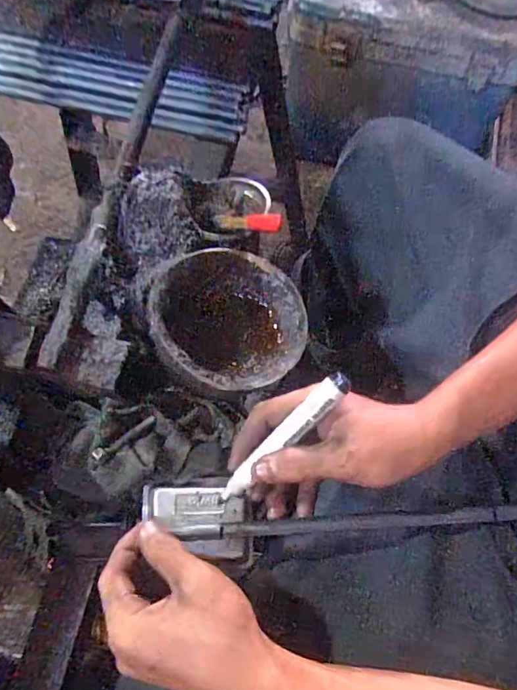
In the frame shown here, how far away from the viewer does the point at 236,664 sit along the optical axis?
245 millimetres

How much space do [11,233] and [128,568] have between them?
113.0 cm

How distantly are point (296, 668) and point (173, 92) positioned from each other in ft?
1.775

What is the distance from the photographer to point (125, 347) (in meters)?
0.363

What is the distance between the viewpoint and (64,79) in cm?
54.0

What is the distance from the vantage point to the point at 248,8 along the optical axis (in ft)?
1.819

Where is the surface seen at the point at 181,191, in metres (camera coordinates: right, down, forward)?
(-0.067, -0.128, 0.422)

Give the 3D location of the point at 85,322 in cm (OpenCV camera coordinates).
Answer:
(-13.1, -1.5, 36.0)

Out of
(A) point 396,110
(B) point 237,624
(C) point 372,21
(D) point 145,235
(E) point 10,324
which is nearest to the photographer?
(B) point 237,624

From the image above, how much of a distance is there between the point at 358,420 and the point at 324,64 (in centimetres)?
96.1

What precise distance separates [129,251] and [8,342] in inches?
4.57

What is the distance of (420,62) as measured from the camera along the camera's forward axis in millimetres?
1002

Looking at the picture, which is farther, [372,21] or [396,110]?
[396,110]

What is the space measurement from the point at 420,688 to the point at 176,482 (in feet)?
0.709

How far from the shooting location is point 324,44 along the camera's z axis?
1.035 m

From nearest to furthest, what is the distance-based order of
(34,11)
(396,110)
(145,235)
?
(145,235) < (34,11) < (396,110)

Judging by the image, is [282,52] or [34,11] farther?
[282,52]

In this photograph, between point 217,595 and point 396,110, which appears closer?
point 217,595

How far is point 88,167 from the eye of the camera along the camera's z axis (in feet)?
3.123

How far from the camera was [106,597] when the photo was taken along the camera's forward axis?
0.936 ft

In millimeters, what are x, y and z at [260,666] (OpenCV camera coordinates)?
(1, 183, 248)

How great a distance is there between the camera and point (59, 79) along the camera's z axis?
21.27 inches

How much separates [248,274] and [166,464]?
180 millimetres
